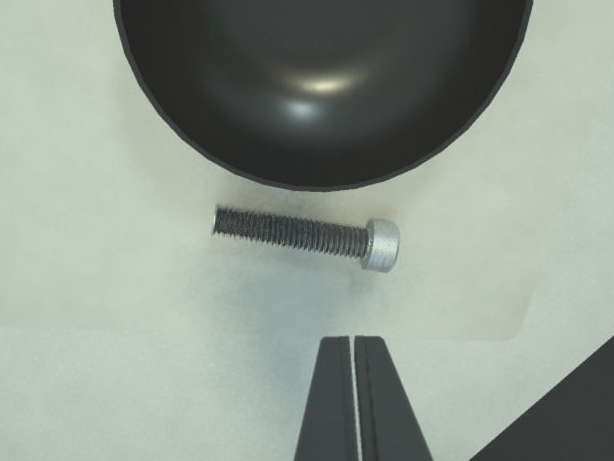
Kindly provide the distance between the bowl located at column 321, row 62 and the bolt located at column 314, row 236.
(a) 10 centimeters
(b) 7 centimeters
(c) 15 centimeters
a
What's the depth to the spot at pixel column 115, row 203?
(a) 38 centimeters
(b) 20 centimeters
a
Give an estimate of the distance between the spot at pixel column 115, row 203 and the spot at pixel column 225, row 339.
(a) 26 centimeters
(b) 13 centimeters
b
In this photo, does the bowl located at column 321, row 62 lie less than 70 centimeters from the point the shot was taken from?
(a) No
(b) Yes
b
